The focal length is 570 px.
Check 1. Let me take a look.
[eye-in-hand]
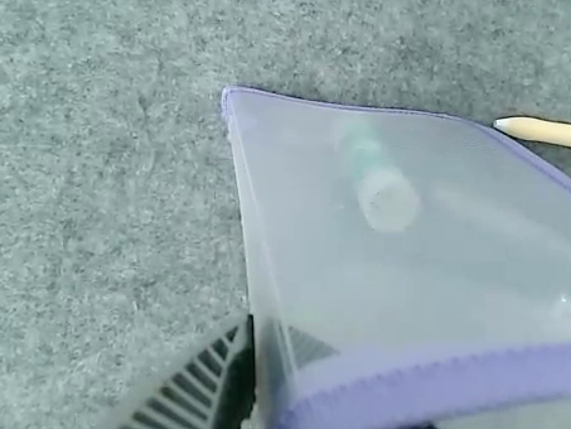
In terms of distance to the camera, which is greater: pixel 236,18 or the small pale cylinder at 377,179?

Pixel 236,18, I'd say.

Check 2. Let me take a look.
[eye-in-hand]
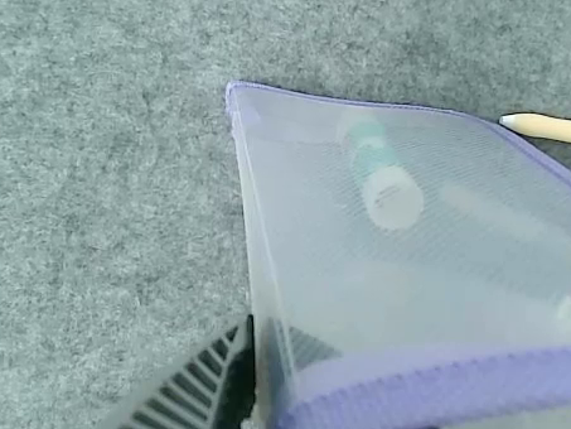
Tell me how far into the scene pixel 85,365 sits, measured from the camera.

The depth is 10.3 inches.

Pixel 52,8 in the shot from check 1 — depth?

Estimated at 10.9 inches.

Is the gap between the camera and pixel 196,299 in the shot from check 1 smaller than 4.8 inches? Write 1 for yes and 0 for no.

0

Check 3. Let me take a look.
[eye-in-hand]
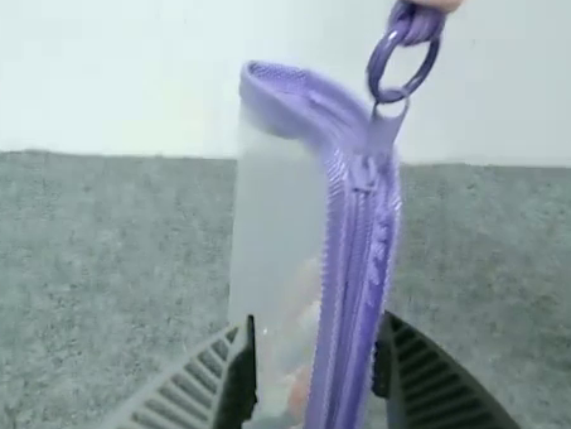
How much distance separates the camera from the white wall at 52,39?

18.6 inches, roughly.

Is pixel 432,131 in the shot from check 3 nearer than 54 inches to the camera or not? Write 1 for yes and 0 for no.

1

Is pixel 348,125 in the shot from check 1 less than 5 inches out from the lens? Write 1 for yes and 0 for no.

0

